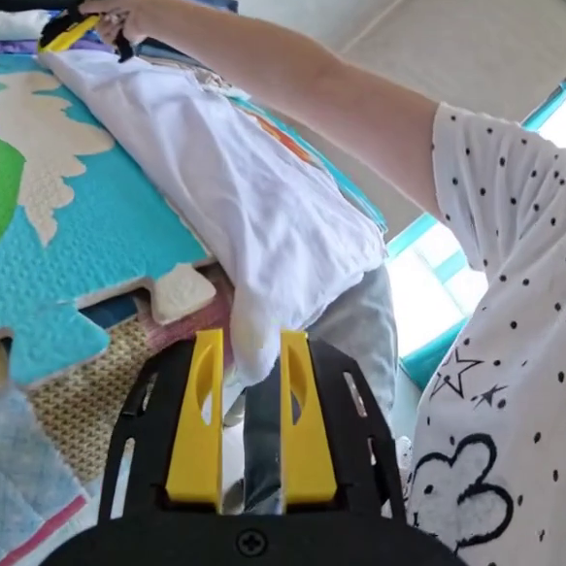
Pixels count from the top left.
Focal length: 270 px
please estimate depth for pixel (50, 468)
Answer: about 3.3 in
How far away from the viewer does pixel (334, 155) sit?
Answer: about 69.8 in
How far off is pixel (150, 211) from pixel (50, 468)?
Answer: about 7.0 in
